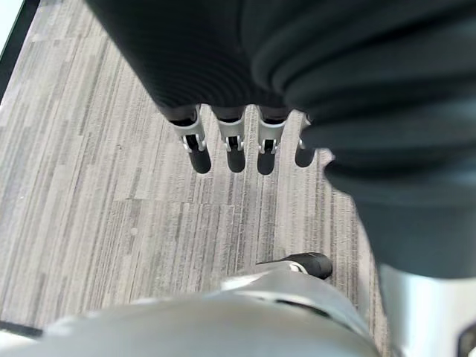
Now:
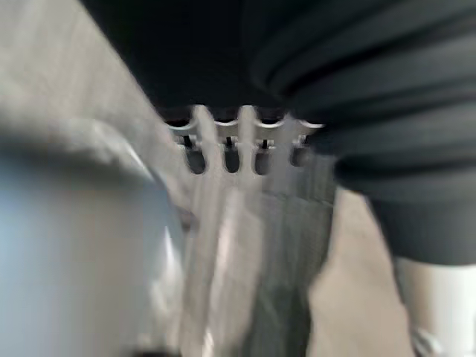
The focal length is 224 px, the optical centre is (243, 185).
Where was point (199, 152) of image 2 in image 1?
on the gripper
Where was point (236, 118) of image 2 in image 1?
on the gripper
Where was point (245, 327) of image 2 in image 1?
out of view
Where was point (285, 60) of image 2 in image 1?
on the gripper
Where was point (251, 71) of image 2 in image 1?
on the gripper
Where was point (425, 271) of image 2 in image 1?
on the gripper
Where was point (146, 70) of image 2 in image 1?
on the gripper
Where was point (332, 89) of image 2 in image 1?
on the gripper
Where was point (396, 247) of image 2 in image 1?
on the gripper
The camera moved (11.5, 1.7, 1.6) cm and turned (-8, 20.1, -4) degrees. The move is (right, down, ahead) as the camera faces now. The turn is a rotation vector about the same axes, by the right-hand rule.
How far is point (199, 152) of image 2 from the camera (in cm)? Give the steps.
Match in image 1: it moves with the camera, so can't triangulate
Depth ≈ 14.9 cm
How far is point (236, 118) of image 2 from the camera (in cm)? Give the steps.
Match in image 1: it moves with the camera, so can't triangulate
Depth ≈ 13.5 cm
